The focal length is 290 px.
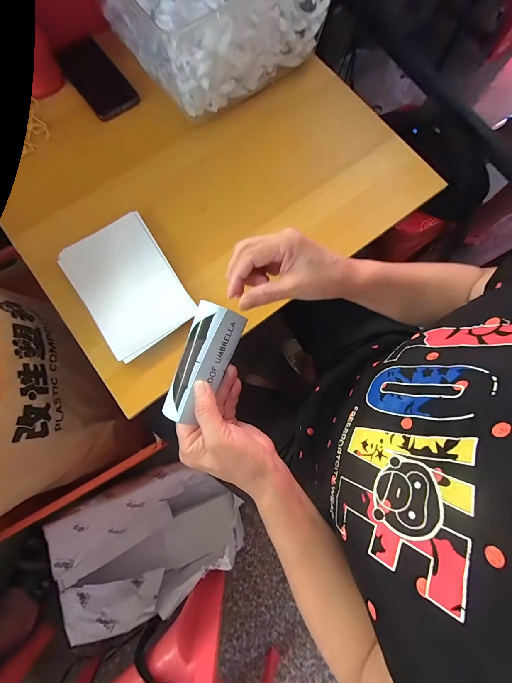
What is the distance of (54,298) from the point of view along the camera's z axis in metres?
0.408

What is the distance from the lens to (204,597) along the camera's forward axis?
0.606 metres

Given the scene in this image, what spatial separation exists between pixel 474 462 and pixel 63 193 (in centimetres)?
59.0

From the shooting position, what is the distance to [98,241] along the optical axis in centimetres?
41.3

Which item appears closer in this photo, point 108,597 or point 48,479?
point 48,479

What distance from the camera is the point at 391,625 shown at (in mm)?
178

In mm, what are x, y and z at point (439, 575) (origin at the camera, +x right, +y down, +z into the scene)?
(106, 135, 166)

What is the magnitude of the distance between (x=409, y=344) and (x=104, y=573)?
2.809 ft

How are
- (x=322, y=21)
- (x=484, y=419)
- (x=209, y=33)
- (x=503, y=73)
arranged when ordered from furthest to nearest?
1. (x=503, y=73)
2. (x=322, y=21)
3. (x=209, y=33)
4. (x=484, y=419)

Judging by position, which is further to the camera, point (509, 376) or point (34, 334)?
point (34, 334)

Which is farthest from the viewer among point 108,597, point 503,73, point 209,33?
point 503,73

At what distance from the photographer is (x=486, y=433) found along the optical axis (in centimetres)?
16.8

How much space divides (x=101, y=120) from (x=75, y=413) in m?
0.501

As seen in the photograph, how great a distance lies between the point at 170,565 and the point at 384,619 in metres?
0.749

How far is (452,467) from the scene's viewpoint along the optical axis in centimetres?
17.9

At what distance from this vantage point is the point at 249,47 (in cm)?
41.2

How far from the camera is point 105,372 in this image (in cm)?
38.9

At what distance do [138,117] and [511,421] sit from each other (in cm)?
61.2

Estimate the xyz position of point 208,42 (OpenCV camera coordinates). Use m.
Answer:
(-0.065, -0.406, 0.390)

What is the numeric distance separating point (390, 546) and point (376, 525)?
0.015m

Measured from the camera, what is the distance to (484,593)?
0.145 meters

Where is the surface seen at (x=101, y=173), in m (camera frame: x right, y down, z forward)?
(-0.246, -0.267, 0.455)

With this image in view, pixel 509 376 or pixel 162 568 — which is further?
pixel 162 568
